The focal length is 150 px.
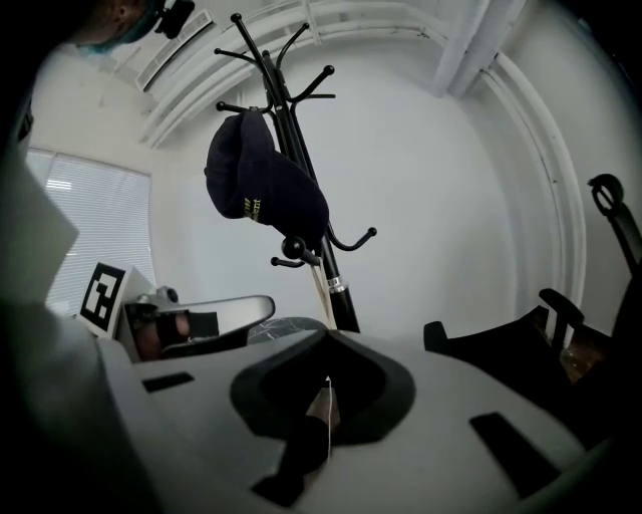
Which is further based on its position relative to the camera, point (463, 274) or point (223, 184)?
point (463, 274)

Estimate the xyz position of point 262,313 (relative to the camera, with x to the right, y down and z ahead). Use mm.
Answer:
(-55, 53, 126)

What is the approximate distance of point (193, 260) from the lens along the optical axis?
1102 millimetres

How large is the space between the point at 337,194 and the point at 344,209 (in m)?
0.100

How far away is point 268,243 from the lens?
957mm

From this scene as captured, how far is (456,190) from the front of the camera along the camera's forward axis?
2.370 feet

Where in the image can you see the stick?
(321, 292)

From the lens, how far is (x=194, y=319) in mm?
89

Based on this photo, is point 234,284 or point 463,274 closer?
point 463,274

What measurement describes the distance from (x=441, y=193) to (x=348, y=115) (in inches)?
30.74

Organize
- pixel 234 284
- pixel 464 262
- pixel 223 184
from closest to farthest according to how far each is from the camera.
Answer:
1. pixel 223 184
2. pixel 464 262
3. pixel 234 284

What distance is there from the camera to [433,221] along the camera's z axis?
30.14 inches

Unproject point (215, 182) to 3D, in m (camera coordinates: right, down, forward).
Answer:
(-0.153, -0.103, 0.176)

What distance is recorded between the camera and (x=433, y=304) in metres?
0.796

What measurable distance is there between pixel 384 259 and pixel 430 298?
0.392 m

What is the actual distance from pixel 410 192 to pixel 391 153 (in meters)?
0.270

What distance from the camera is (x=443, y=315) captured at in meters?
0.788

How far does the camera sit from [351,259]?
86.3cm
